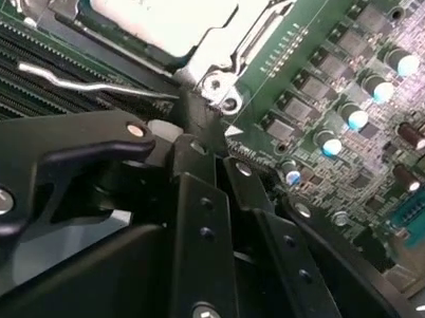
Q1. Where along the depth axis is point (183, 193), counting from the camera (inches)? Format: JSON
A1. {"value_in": 3.7}

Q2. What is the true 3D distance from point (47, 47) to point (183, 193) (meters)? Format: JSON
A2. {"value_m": 0.087}

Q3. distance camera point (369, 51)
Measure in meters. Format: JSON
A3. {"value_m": 0.165}

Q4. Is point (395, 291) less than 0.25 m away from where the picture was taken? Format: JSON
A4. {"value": true}

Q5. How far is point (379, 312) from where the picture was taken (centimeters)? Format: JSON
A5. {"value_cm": 10.0}

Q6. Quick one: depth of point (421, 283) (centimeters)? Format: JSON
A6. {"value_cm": 20.3}

